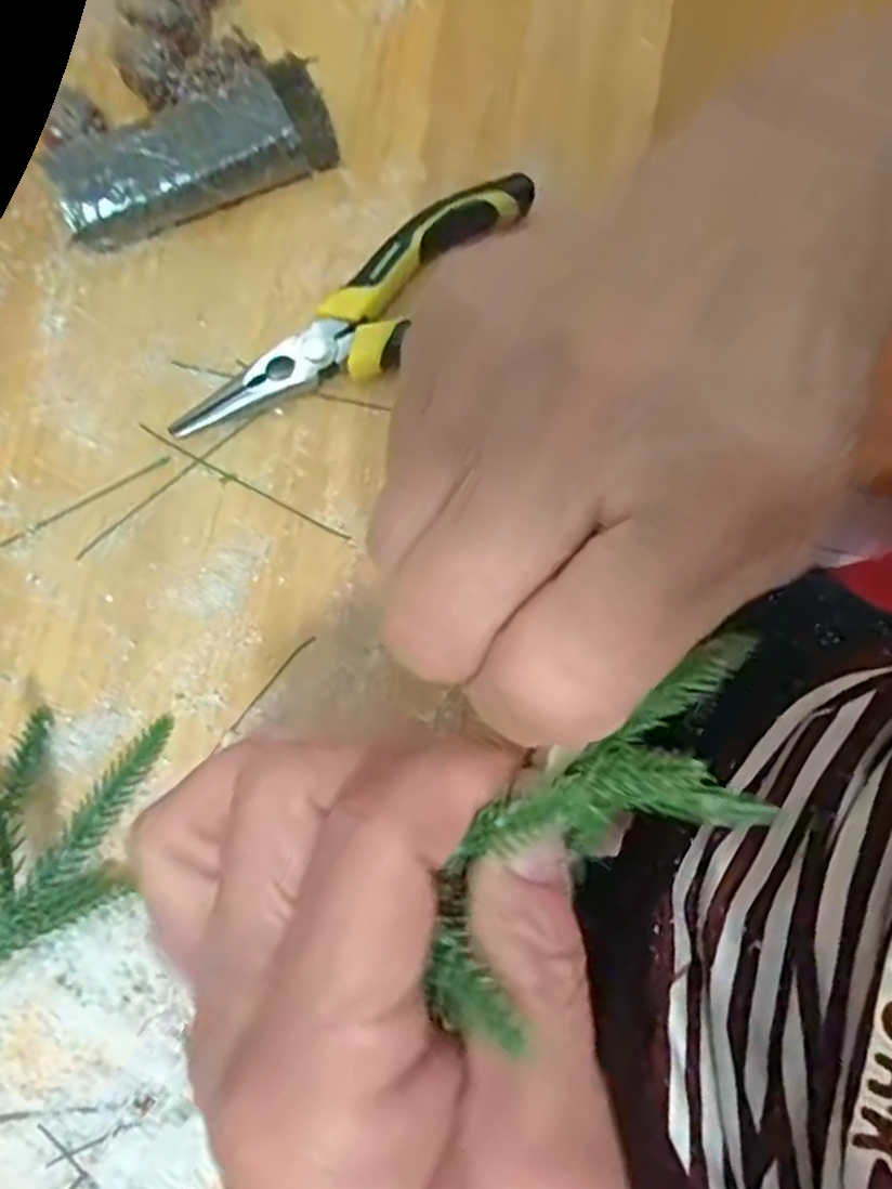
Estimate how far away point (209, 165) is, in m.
0.264
